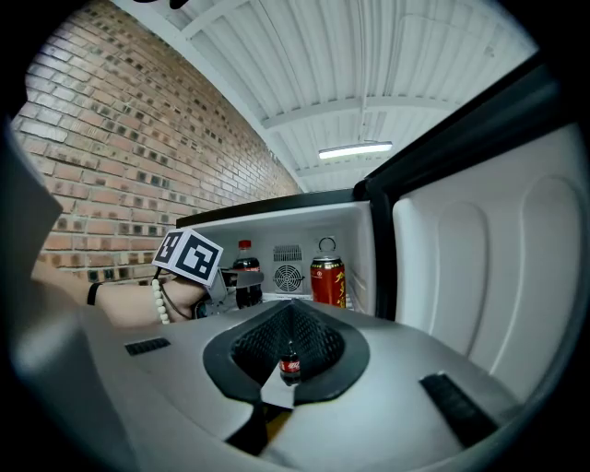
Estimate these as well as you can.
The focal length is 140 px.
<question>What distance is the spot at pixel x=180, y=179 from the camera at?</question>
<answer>23.2 inches</answer>
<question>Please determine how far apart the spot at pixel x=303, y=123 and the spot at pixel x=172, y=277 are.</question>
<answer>85.3 inches</answer>
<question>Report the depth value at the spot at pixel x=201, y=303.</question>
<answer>7.2 inches</answer>
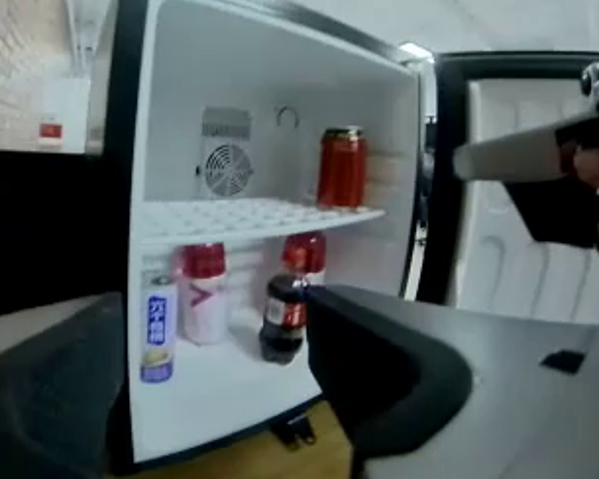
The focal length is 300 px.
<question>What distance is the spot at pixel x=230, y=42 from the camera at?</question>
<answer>9.2 inches</answer>
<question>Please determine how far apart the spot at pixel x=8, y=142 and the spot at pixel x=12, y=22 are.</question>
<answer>22.5 inches</answer>
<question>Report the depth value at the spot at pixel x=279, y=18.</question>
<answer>8.2 inches</answer>
